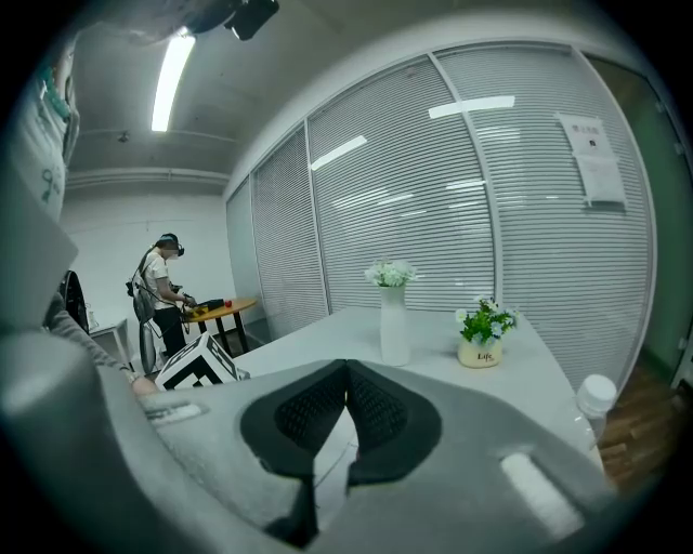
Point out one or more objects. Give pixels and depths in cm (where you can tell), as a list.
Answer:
- round yellow table (216, 307): 152.6 cm
- person (162, 291)

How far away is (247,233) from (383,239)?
1.955 metres

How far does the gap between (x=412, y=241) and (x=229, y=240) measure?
3045mm

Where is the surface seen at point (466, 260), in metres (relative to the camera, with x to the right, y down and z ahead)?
(0.589, -0.085, 0.711)

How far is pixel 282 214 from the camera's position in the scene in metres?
1.488

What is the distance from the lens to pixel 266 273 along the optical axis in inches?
70.72

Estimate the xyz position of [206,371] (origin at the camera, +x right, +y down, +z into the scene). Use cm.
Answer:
(-13.1, 8.7, 11.0)

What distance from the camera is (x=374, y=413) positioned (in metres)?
0.071

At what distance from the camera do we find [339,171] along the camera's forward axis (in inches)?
41.15

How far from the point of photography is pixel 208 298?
2311mm

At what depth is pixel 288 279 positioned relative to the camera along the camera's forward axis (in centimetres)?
155.9

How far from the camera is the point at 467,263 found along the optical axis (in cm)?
71.0

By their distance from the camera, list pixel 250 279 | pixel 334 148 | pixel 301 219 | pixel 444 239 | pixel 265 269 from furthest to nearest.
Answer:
pixel 250 279, pixel 265 269, pixel 301 219, pixel 334 148, pixel 444 239

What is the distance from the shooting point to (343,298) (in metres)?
1.199

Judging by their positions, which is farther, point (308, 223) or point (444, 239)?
point (308, 223)

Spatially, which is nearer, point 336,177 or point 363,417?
point 363,417

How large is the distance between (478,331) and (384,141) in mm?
1099

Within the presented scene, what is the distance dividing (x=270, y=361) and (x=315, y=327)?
13.11 inches
